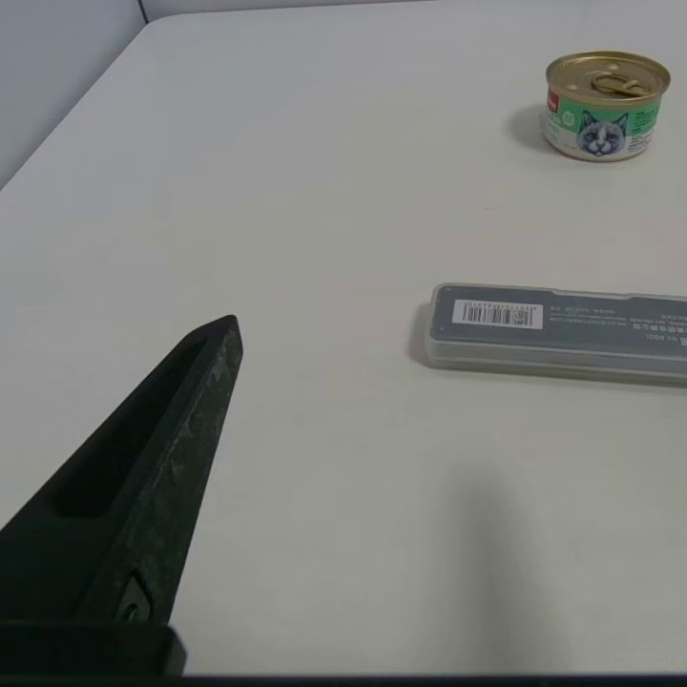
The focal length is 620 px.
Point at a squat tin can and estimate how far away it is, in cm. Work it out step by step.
Location: (606, 106)
Edge pixels: (546, 101), (657, 110)
Span in the image = √((657 - 546)² + (110 - 101)²) = 111 px
Physical span ≈ 5.8 cm
Distance = focal length · physical span / span in the image = 620 · 5.8 / 111 = 32.4 cm
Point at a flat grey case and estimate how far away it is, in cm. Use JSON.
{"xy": [595, 330], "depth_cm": 22.4}
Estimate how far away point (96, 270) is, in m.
0.29
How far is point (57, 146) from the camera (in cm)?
38.8
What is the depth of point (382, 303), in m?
0.26
